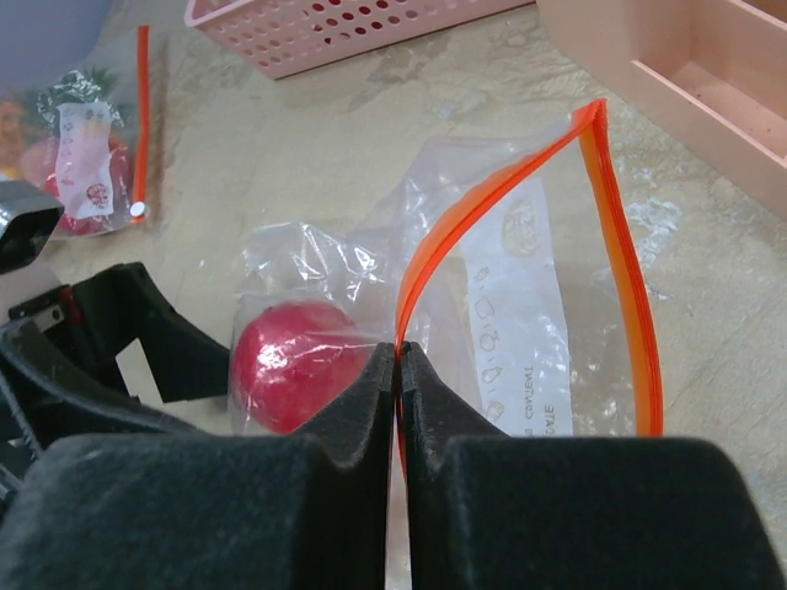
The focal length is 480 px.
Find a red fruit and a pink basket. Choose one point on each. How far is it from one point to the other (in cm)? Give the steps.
Red fruit: at (301, 353), depth ≈ 26.1 cm
Pink basket: at (288, 37), depth ≈ 37.8 cm
Gap in the image plane ≈ 23.9 cm
Depth gap = 37.8 - 26.1 = 11.7 cm
Straight-line distance = √(gap in the image plane² + depth gap²) = √(23.9² + 11.7²) = 26.6 cm
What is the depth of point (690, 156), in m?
0.24
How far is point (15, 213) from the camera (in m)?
0.22
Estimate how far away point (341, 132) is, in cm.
37.5
